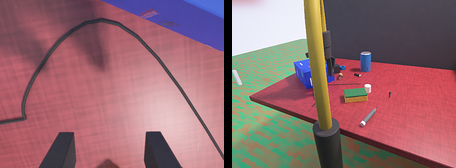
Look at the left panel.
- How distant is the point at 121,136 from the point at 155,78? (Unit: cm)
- approx. 7.7 cm
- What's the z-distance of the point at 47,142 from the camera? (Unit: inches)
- approx. 7.9 in
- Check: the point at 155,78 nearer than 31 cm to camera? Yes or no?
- yes
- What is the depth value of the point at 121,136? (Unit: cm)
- approx. 20.2 cm
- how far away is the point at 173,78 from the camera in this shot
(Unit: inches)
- approx. 7.0 in
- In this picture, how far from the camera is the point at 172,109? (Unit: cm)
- approx. 19.3 cm
